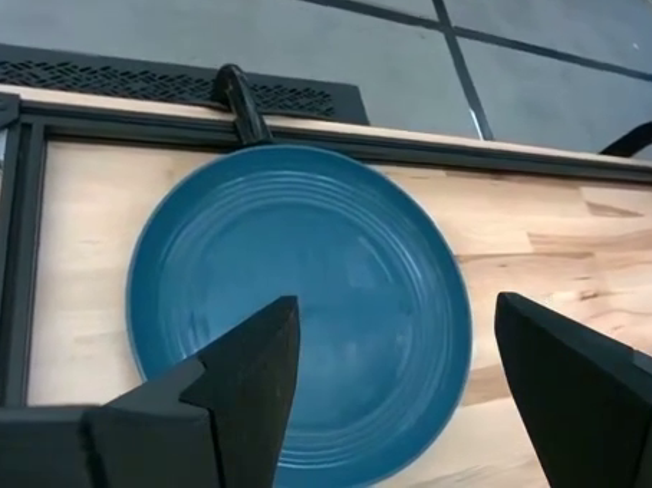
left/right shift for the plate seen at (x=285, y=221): Left: 0.067 m.
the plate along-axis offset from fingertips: 0.258 m.
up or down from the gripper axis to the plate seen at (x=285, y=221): Down.
